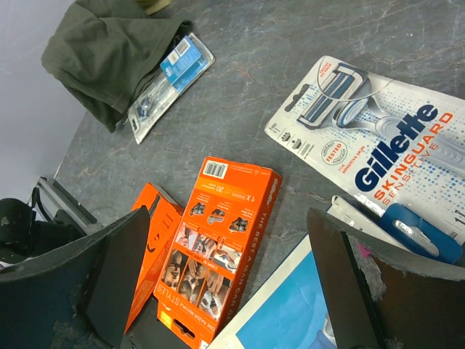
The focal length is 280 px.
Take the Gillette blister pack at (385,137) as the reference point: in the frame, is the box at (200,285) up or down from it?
down
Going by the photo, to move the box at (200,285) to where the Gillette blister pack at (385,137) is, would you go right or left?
right
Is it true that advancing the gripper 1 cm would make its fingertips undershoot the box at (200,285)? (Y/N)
Y
